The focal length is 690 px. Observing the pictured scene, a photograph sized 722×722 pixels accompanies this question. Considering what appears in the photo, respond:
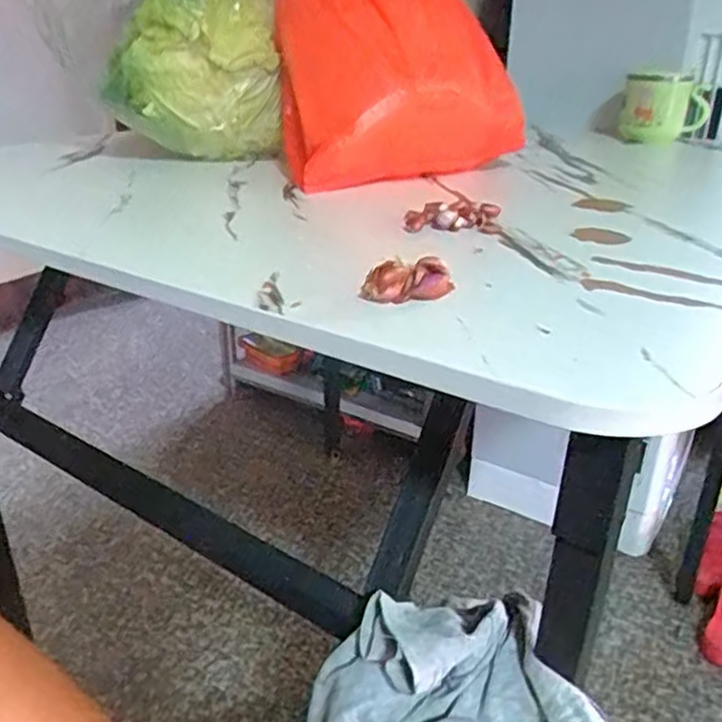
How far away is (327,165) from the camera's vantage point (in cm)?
62.9

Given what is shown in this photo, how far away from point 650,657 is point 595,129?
758 mm

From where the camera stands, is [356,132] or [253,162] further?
[253,162]

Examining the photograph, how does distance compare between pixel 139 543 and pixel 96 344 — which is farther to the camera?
pixel 96 344

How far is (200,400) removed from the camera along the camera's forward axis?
5.446ft

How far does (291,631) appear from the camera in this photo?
40.87 inches

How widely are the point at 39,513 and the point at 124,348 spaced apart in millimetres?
687

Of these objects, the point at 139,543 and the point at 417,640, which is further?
the point at 139,543

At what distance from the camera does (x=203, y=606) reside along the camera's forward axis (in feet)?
3.572

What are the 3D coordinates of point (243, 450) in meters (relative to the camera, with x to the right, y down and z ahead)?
(-0.251, 0.190, 1.479)

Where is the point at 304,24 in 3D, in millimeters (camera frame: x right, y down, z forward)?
(-53, -315, 650)

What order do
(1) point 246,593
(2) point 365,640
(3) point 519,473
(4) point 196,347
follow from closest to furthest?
(2) point 365,640
(1) point 246,593
(3) point 519,473
(4) point 196,347

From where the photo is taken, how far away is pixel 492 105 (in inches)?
26.68

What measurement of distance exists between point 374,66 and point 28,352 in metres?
0.442

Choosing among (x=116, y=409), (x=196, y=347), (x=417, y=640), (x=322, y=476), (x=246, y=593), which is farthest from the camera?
(x=196, y=347)

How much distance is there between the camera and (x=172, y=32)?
0.649 m

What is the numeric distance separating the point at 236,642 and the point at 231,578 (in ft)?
0.451

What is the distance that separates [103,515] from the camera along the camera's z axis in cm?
126.6

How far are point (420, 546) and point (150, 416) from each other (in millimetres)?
715

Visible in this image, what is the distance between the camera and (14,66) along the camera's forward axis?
1504 millimetres

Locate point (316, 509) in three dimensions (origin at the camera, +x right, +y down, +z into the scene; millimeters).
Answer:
(-84, 280, 1310)

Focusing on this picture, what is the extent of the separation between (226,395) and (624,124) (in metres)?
1.071

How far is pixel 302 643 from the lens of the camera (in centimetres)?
101.9
